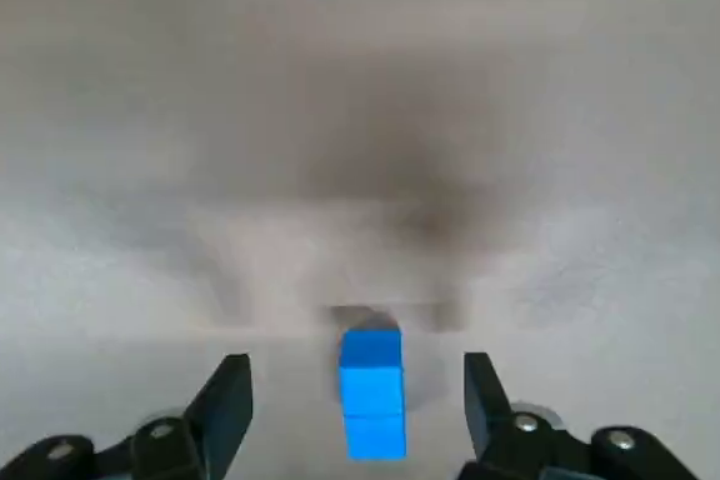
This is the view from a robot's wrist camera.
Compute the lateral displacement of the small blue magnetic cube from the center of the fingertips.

0.3 cm right

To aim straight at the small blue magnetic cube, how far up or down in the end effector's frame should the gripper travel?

0.5 cm down

